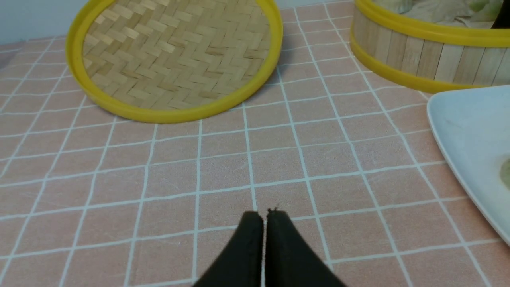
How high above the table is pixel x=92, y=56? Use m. About 0.041 m
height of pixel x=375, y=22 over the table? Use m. About 0.056 m
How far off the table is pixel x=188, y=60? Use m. About 0.030 m
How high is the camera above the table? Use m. About 0.228 m
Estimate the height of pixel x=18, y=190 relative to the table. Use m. About 0.000 m
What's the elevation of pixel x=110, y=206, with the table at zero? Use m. About 0.000 m
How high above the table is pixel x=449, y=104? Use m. About 0.020 m
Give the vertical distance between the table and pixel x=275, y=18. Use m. About 0.045 m
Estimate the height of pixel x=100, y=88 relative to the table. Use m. About 0.023 m
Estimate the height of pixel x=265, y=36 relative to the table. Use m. About 0.037 m
